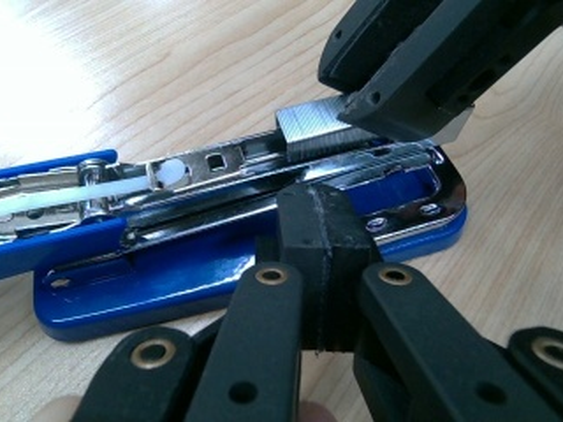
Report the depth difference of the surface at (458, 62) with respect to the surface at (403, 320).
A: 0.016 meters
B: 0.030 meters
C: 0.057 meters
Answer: B
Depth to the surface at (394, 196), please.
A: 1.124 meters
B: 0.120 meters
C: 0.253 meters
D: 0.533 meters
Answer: B
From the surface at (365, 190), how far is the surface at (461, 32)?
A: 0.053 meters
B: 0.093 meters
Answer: A
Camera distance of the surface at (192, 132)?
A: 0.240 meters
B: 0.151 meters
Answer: B
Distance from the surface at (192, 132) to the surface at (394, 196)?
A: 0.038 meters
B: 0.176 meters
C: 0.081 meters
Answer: C
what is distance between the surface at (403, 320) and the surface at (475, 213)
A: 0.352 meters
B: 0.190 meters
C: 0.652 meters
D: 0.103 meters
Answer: D
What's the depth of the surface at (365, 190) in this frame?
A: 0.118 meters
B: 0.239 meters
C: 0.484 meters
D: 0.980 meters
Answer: A
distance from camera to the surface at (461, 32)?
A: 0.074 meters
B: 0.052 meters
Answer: A
